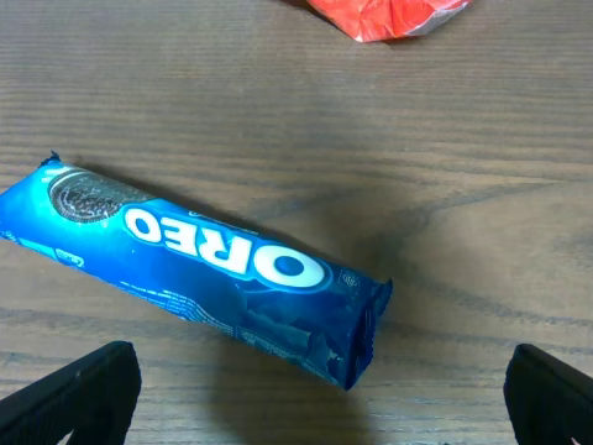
Depth of the Oreo packet @ <188, 267> from the viewer?
a. 0.166 metres b. 0.309 metres
a
Roughly how far is pixel <461, 136> from the Oreo packet @ <188, 267> in the actual scene?
a. 0.095 metres b. 0.056 metres c. 0.162 metres d. 0.033 metres
c
What is the depth value of pixel <546, 92>?
a. 1.038 metres b. 0.626 metres c. 0.228 metres d. 0.377 metres
c
Farther one, pixel <197, 57> or pixel <437, 360>?
a. pixel <197, 57> b. pixel <437, 360>
a
